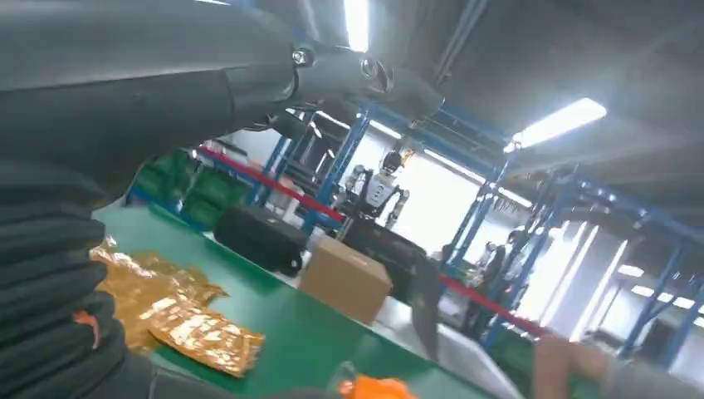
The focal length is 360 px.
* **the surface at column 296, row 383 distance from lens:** 456 mm
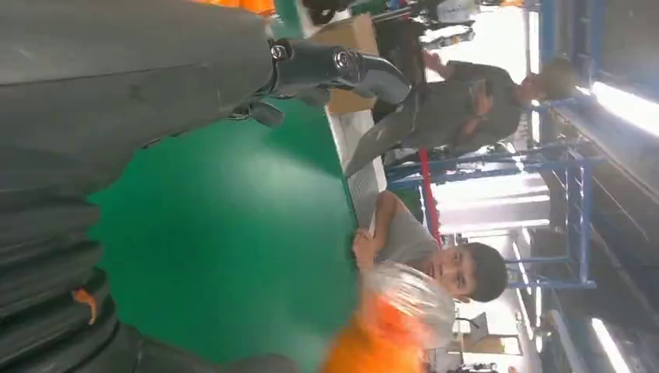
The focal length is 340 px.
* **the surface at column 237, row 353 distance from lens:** 411 mm
